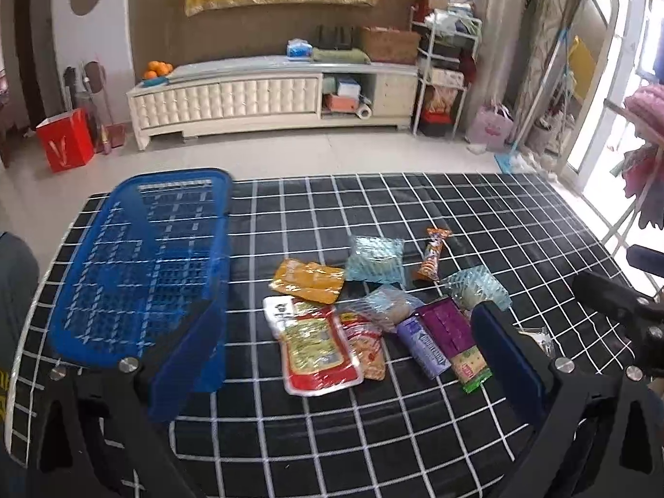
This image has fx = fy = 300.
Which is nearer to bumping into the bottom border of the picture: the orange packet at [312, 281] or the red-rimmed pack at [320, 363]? the red-rimmed pack
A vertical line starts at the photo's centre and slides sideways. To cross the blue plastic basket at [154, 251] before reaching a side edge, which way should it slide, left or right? left
